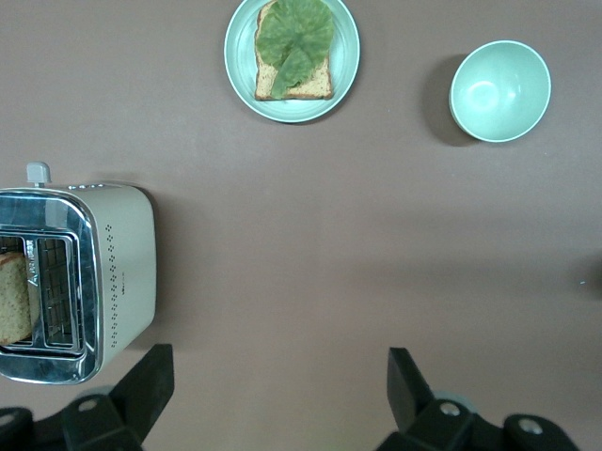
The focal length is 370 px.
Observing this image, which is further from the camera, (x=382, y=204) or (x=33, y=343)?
(x=382, y=204)

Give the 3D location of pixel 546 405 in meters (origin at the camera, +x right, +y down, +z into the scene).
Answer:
(0.421, 0.306, 0.628)

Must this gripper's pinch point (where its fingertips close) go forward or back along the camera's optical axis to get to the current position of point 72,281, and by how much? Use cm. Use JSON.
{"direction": "forward", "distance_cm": 27.8}

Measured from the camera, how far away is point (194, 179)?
23.20 inches

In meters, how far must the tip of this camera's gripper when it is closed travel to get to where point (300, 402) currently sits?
0.54

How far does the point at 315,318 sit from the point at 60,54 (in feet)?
1.92

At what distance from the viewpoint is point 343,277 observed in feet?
1.99

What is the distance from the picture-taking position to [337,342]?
0.62m

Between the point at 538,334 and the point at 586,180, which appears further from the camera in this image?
the point at 538,334

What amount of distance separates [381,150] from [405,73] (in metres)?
0.12

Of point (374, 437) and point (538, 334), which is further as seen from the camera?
point (374, 437)

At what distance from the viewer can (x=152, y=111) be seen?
1.885 ft

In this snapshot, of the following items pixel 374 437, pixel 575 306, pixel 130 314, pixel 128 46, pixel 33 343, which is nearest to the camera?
pixel 33 343

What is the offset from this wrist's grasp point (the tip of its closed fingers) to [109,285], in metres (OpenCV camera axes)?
(-0.240, 0.009, 0.302)

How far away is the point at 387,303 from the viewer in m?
0.61

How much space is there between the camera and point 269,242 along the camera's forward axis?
601 mm

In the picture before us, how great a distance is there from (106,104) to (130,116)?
0.04 metres

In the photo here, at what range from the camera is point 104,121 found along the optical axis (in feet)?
1.90

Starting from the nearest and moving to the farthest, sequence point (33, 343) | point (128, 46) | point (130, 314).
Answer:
point (33, 343)
point (130, 314)
point (128, 46)

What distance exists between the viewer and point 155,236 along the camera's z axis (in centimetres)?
60.6

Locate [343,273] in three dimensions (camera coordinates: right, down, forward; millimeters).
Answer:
(66, 73, 605)

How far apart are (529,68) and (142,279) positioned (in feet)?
2.09

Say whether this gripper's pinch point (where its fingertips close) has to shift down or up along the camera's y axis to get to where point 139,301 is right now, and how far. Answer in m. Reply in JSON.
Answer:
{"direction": "down", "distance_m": 0.046}

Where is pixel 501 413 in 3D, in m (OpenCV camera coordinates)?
(0.347, 0.324, 0.634)

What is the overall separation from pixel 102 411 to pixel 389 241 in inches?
20.86

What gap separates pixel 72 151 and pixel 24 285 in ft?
0.80

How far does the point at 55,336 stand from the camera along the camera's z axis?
0.47 m
